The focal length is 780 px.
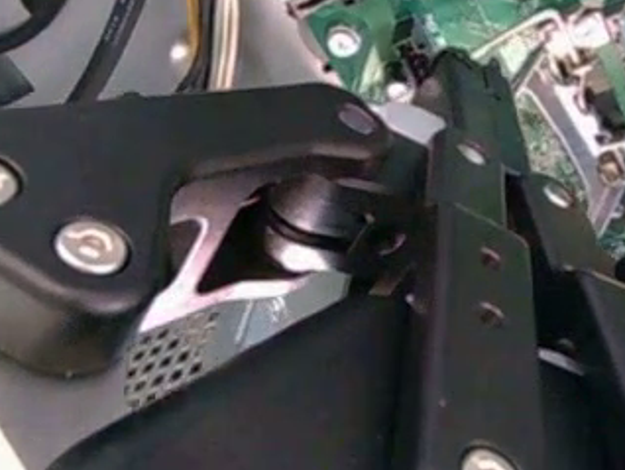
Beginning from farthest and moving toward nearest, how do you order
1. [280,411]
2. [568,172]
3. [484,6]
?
[568,172]
[484,6]
[280,411]

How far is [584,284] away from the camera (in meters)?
0.10

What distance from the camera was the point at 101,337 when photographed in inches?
2.92

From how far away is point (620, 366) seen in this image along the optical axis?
84 millimetres

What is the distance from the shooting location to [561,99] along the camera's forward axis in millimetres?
180

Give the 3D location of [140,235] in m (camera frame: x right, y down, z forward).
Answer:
(-0.017, 0.000, 0.079)

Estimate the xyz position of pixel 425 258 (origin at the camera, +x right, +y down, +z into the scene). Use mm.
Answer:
(13, 3, 91)

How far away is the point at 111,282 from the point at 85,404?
0.038 ft

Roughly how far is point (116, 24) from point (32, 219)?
0.367 feet

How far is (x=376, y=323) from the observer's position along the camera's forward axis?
8.5 cm

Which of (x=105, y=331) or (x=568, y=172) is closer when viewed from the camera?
(x=105, y=331)

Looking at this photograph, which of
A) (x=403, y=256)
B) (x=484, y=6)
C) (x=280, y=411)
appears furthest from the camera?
(x=484, y=6)

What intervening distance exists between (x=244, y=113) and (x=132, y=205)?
0.03 metres

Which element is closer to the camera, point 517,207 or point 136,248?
point 136,248

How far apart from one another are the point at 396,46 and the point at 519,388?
0.12 meters

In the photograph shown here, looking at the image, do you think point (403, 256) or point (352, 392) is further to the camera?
point (403, 256)

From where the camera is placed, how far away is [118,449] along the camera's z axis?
63 mm

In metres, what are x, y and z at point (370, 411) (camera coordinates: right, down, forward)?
(0.006, 0.016, 0.075)

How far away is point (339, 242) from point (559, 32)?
92mm

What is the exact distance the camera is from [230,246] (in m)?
0.11

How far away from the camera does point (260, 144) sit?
99 millimetres

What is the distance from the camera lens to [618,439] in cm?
8.0
